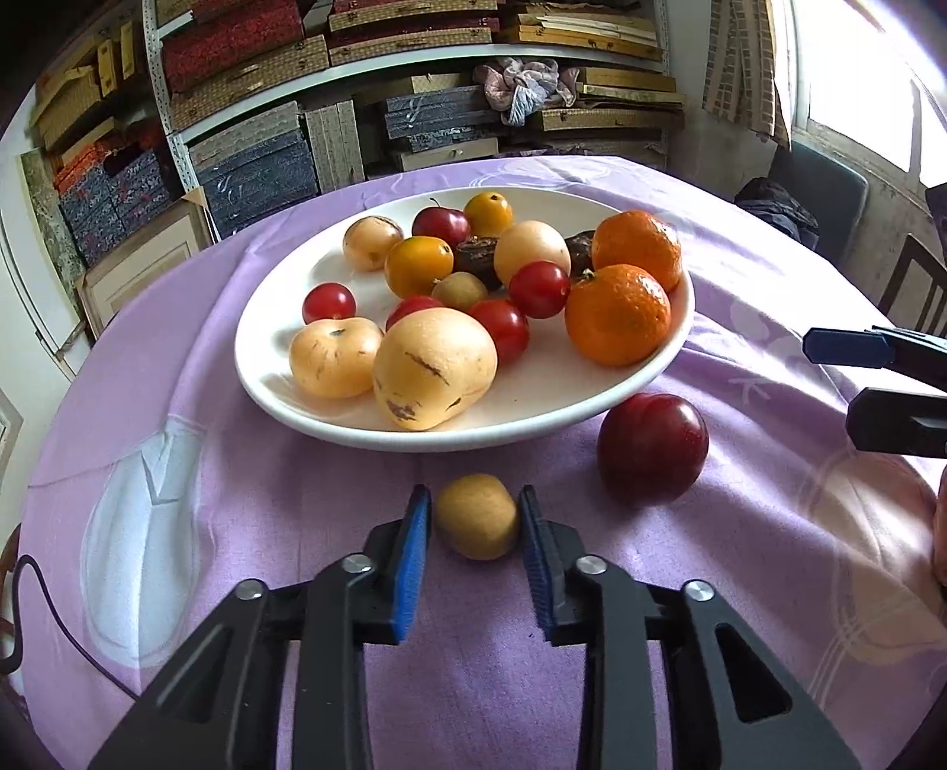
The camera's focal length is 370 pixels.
Q: After mirroring the image horizontally, which of the two has the larger x coordinate, the small tan fruit near (477, 516) or the dark red plum?
A: the small tan fruit B: the dark red plum
A: A
Q: Listing them right to left as the camera sees them, which should I name first, the small tan fruit near (477, 516) or the dark red plum?
A: the small tan fruit B: the dark red plum
A: B
Q: If a printed copy of the photo were rotated by 180 degrees twice, where would the white oval plate near (284, 409) be, left or right?
A: right B: left
A: B
